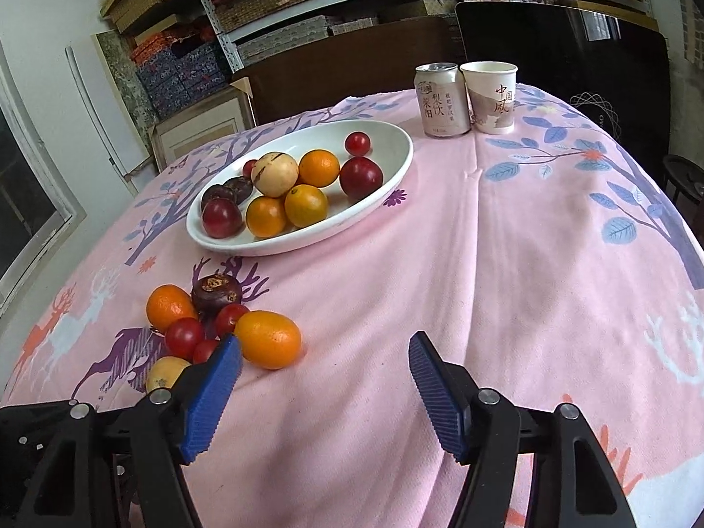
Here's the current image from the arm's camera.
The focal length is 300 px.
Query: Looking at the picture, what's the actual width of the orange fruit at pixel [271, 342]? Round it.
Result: Best guess: 4 cm.
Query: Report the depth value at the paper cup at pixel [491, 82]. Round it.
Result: I'd estimate 25 cm.
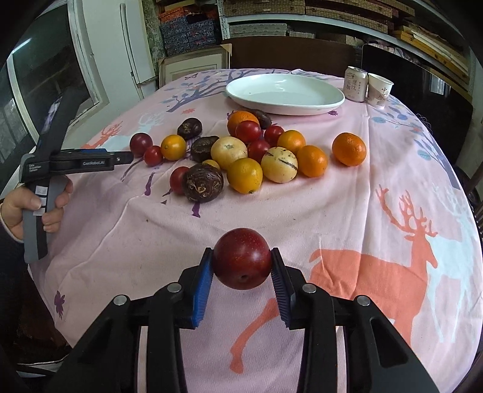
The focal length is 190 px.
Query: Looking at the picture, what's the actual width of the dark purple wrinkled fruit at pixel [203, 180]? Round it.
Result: Best guess: 4 cm.
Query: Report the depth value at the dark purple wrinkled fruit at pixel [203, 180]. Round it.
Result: I'd estimate 17 cm.
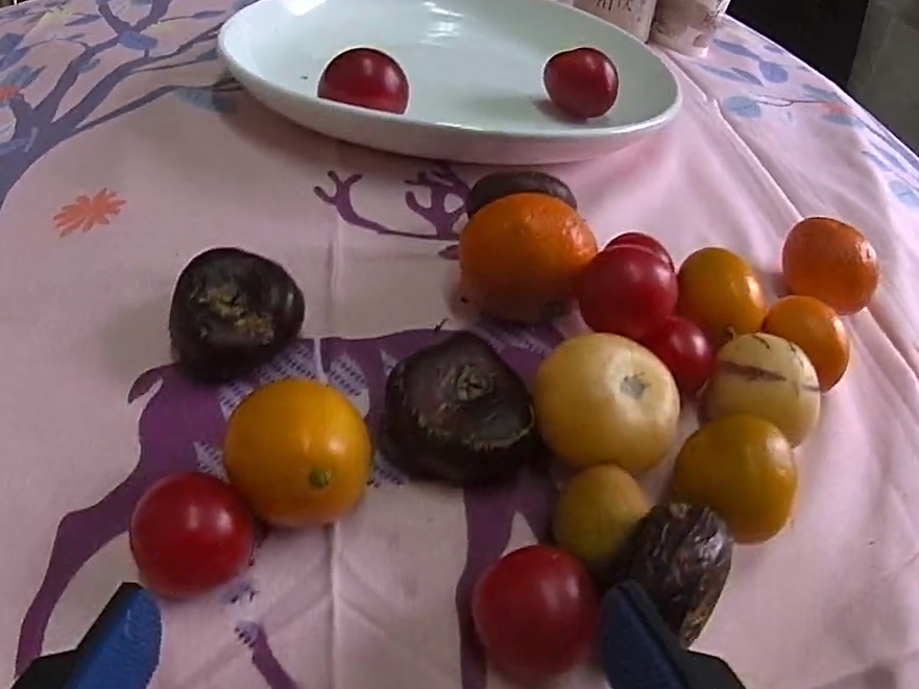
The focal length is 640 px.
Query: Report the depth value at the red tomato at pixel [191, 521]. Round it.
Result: I'd estimate 14 cm.
